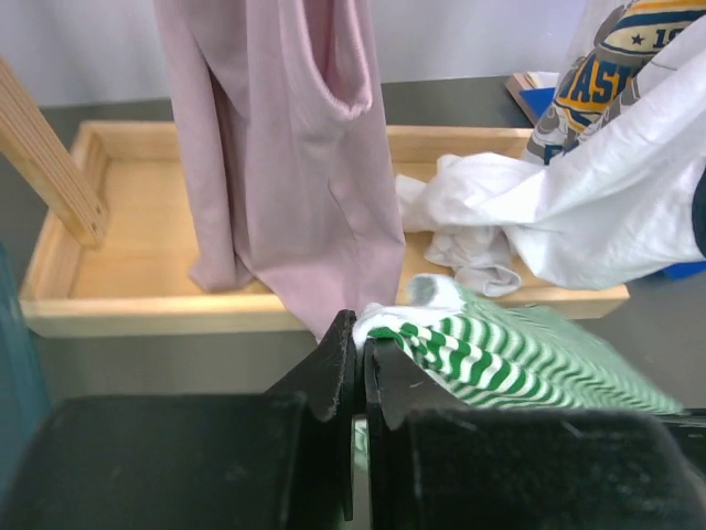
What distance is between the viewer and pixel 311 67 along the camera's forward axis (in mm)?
173

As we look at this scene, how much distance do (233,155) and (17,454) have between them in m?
0.266

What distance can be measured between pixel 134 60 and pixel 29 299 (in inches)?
12.95

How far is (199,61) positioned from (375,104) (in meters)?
0.127

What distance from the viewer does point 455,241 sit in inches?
17.51

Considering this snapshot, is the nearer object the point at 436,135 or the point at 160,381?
the point at 160,381

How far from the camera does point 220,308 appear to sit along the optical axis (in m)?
0.381

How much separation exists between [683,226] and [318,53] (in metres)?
0.226

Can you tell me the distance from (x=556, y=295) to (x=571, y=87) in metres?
0.189

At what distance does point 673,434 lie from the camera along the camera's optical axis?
0.236 metres

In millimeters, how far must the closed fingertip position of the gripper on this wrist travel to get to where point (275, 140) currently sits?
149

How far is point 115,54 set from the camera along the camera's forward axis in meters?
0.520

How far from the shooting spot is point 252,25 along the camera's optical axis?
0.201 m

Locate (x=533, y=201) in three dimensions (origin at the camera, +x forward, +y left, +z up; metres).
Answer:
(0.347, -0.141, 0.052)

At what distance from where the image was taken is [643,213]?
0.880ft

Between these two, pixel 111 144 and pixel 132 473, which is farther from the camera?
pixel 111 144

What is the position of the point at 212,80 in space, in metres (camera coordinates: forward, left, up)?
(0.298, 0.102, 0.129)

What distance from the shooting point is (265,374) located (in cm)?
40.5

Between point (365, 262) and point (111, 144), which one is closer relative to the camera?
point (365, 262)

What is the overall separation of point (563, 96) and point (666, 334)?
0.292 metres

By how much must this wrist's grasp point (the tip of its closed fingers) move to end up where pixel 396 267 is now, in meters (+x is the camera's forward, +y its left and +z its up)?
(0.191, -0.029, 0.018)

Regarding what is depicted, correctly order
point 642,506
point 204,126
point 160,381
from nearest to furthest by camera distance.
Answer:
point 642,506, point 204,126, point 160,381

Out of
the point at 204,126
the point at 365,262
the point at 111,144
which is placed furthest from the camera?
the point at 111,144

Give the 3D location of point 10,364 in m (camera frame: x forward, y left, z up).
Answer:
(0.309, 0.252, -0.072)

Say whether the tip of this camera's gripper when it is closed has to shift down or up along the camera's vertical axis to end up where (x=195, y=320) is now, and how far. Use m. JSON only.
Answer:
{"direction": "down", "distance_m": 0.031}

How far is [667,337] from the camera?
0.465 m

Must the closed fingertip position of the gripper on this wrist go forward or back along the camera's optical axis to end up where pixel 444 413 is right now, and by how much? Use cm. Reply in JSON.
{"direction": "back", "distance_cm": 11.6}
